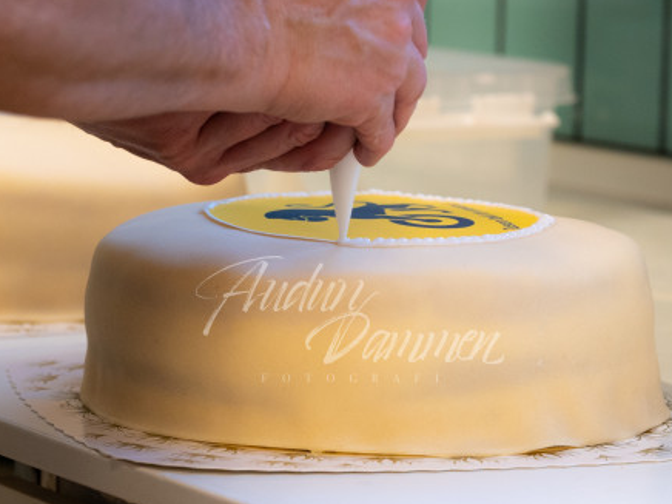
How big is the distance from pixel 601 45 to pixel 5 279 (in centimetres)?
83

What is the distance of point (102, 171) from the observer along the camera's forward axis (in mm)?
1354

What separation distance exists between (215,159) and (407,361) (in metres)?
0.15

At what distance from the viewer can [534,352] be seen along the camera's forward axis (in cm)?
97

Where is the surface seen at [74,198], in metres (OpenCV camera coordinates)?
(-0.20, -0.04, 1.32)

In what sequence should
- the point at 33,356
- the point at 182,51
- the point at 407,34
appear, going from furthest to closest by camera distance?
the point at 33,356
the point at 407,34
the point at 182,51

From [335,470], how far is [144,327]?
0.15m

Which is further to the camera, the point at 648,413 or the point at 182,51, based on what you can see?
the point at 648,413

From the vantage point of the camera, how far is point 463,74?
169 cm

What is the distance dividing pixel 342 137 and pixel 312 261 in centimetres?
8

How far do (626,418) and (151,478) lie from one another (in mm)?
280

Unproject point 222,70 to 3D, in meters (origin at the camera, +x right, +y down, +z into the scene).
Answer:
(-0.05, -0.08, 0.81)

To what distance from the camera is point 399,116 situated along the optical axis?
95 centimetres

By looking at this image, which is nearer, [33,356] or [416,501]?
[416,501]

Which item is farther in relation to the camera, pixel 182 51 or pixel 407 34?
pixel 407 34

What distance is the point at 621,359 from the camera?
101cm

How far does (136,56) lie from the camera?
0.74 meters

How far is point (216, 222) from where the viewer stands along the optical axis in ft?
3.58

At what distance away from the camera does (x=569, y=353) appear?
0.98 metres

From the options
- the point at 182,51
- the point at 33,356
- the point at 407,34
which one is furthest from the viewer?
the point at 33,356

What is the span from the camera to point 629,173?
1.88 meters

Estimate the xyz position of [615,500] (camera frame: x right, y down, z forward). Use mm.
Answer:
(144, 128, 899)

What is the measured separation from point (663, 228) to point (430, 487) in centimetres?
84
